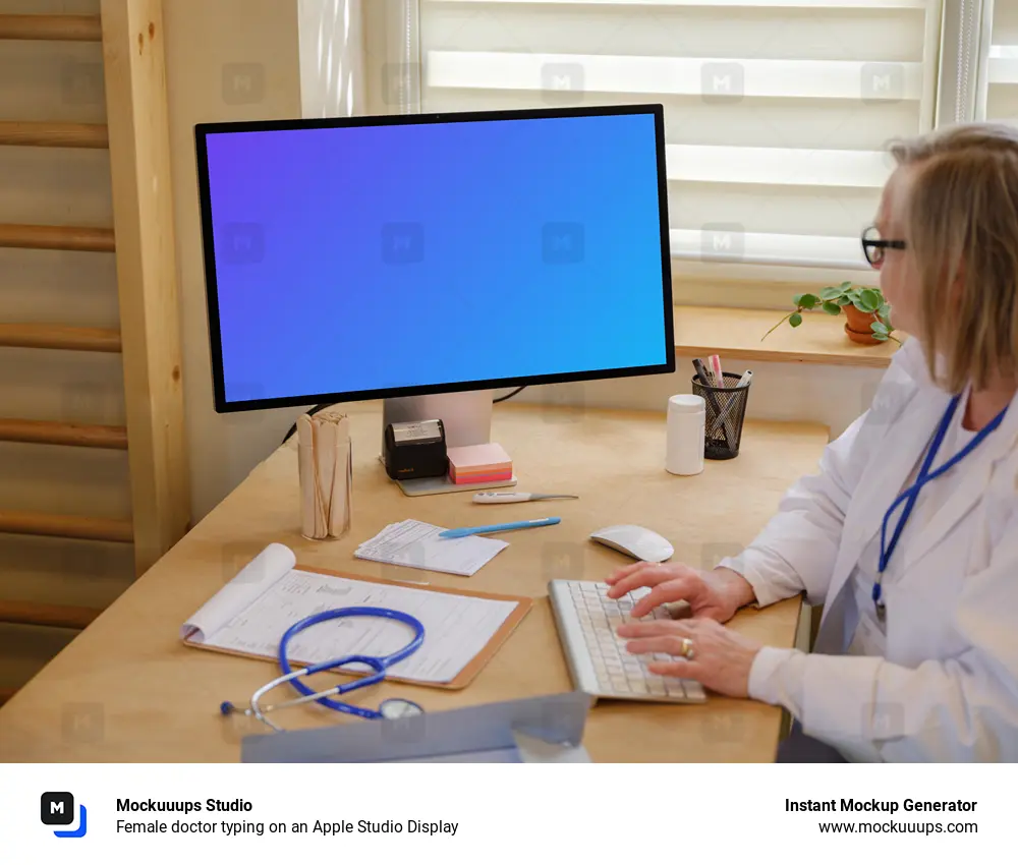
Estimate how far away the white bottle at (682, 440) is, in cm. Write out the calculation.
Edges: (686, 394), (684, 476)
Actual span ≈ 11.9 cm
Span in pixels = √((686 − 684)² + (476 − 394)²) = 82 px
Focal length ≈ 1260 px
Distance = focal length × actual span ÷ span in pixels = 1260 × 11.9 ÷ 82 = 182.9 cm
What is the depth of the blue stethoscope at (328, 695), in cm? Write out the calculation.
Edges: (220, 713), (423, 626)
Actual span ≈ 21.0 cm
Span in pixels = √((423 − 220)² + (713 − 626)²) = 221 px
Distance = focal length × actual span ÷ span in pixels = 1260 × 21.0 ÷ 221 = 119.7 cm
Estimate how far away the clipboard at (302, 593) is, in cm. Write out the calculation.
Edges: (181, 639), (529, 602)
Actual span ≈ 36.5 cm
Span in pixels = √((529 − 181)² + (639 − 602)²) = 350 px
Distance = focal length × actual span ÷ span in pixels = 1260 × 36.5 ÷ 350 = 131.4 cm
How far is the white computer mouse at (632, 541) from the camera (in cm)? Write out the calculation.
Edges: (602, 528), (670, 558)
Actual span ≈ 9.2 cm
Span in pixels = √((670 − 602)² + (558 − 528)²) = 74 px
Distance = focal length × actual span ÷ span in pixels = 1260 × 9.2 ÷ 74 = 156.6 cm
